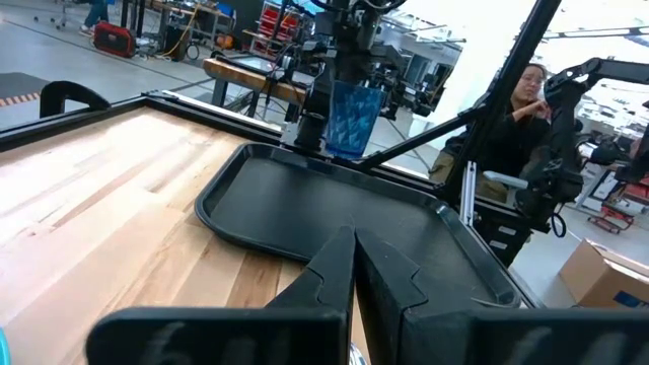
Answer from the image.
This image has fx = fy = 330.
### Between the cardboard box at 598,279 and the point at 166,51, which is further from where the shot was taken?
The point at 166,51

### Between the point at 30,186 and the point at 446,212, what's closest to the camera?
The point at 30,186

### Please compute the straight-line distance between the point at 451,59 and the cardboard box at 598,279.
10.8 feet

